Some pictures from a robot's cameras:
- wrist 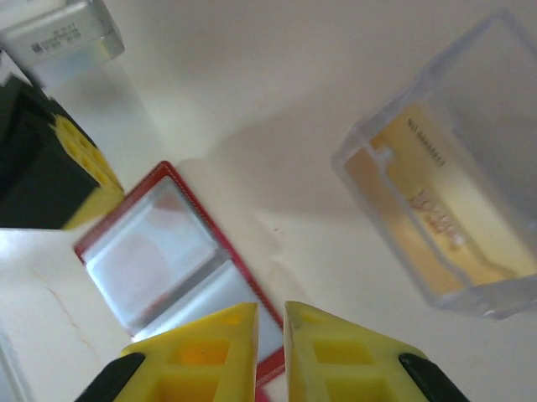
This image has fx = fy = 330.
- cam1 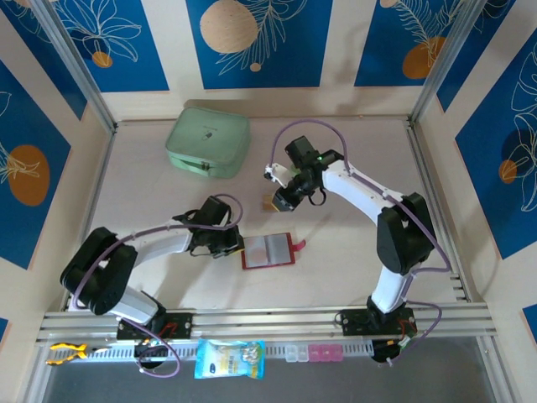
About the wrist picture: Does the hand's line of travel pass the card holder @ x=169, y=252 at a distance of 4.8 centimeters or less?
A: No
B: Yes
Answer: A
